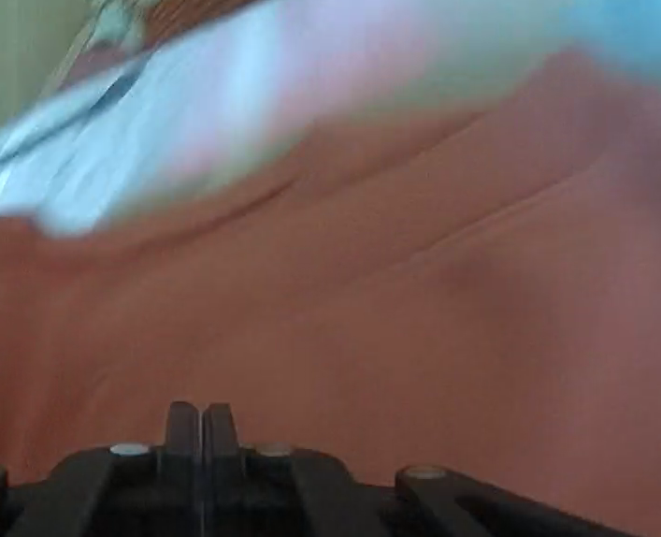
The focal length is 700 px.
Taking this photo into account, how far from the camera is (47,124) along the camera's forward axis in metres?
0.516

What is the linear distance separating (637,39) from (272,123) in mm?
182

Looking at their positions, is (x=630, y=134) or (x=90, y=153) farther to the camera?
(x=90, y=153)

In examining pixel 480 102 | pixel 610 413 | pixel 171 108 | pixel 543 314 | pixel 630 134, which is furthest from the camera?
pixel 171 108

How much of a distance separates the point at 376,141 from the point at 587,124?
0.089 metres

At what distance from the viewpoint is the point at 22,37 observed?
1629 mm

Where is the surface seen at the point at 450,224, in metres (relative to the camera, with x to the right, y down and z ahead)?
(0.040, -0.015, 0.231)

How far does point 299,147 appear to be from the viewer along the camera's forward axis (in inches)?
12.14

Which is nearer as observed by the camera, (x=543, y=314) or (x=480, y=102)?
(x=543, y=314)

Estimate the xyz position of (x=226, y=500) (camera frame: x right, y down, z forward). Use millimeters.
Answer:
(-14, 33, 96)

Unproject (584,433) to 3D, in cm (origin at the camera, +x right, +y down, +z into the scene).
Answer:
(6.4, 4.0, 16.2)

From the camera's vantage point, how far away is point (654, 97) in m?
0.224

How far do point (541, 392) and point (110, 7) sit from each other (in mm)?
1576

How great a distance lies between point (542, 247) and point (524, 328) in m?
0.029

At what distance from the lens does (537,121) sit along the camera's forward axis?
242 millimetres

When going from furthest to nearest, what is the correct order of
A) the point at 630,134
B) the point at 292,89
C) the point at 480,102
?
the point at 292,89 → the point at 480,102 → the point at 630,134

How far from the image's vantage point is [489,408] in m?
0.180

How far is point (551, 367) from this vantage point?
0.587ft

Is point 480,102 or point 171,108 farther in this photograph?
point 171,108

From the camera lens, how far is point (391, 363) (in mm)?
204

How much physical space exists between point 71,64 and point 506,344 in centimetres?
161.1

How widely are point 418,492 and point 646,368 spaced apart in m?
0.105

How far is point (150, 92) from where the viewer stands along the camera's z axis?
0.451 metres
